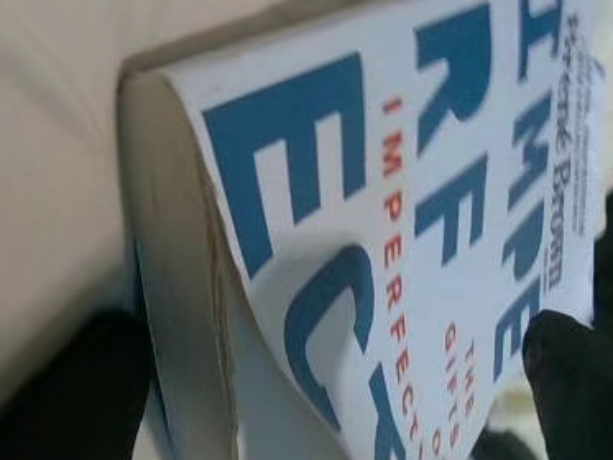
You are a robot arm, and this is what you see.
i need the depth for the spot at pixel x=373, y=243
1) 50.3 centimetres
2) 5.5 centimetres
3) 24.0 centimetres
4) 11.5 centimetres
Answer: 4)
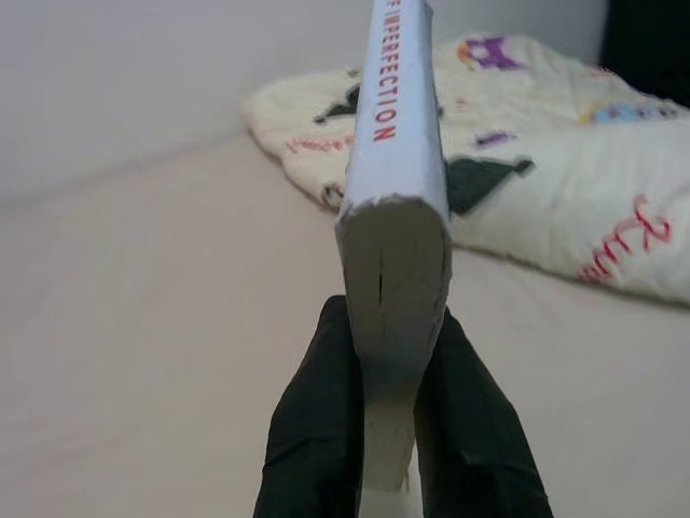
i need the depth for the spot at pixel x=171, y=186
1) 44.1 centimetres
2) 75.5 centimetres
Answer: 2)
